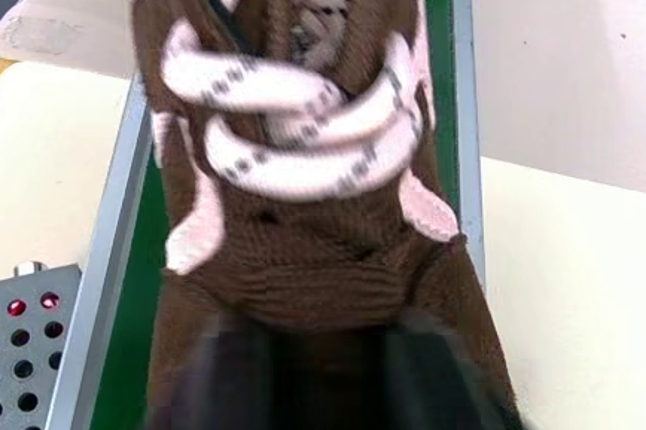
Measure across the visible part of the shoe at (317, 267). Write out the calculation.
Actual span ≈ 4.8 cm
Edges: (166, 274), (469, 261)
Apparent span = √((469 − 166)² + (274 − 261)²) = 303 px
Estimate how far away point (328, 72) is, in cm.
7.8
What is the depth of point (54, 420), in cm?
14.0
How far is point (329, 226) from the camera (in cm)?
8.1
